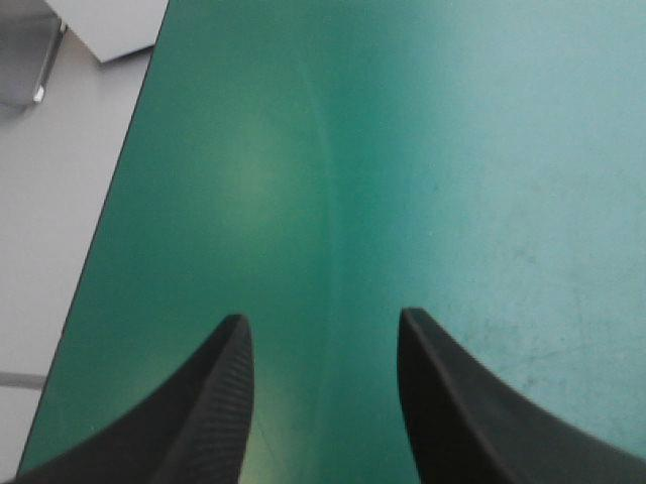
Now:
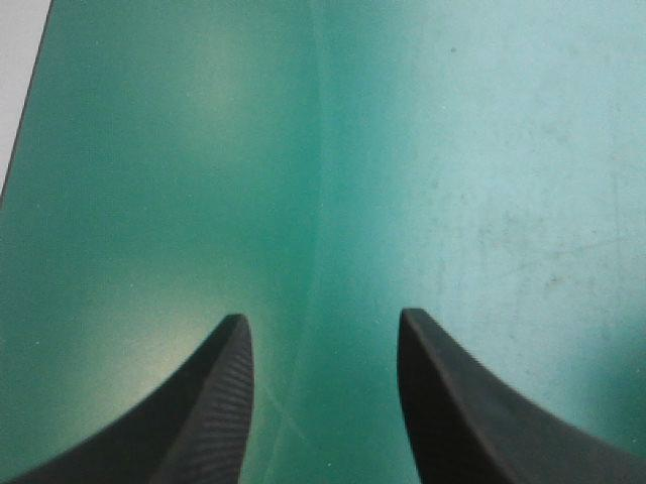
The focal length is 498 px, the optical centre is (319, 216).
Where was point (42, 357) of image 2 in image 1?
hidden
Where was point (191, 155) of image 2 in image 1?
[226, 273]
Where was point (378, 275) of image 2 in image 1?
[378, 377]
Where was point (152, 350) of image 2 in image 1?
hidden
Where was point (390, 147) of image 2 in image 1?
[387, 266]
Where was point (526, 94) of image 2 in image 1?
[498, 222]
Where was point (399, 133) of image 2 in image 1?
[394, 254]
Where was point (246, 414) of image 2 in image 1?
on the gripper
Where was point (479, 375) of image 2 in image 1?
on the gripper
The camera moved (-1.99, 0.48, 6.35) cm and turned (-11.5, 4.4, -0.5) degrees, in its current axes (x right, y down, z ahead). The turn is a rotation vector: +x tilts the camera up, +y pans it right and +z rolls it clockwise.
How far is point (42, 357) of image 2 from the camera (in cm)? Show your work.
Match in image 1: hidden, so can't triangulate
Depth ≈ 28.7 cm
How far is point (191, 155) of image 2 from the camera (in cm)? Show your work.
Match in image 1: (226, 273)
Lens distortion: small
With the camera's turn undone = (226, 273) rotated by (11.5, -4.4, 0.5) degrees = (186, 172)
Shift in y = 172 − 155 = 17 px
Pixels from centre = 172 − 216 = -44 px
Depth = (focal length × move down − pixels from centre × move ahead) ÷ shift = (498 × 0.48 − (-44) × 6.35) ÷ 17 = (239.04 − (-279.4)) ÷ 17 = 518.44 ÷ 17 = 30.5 cm
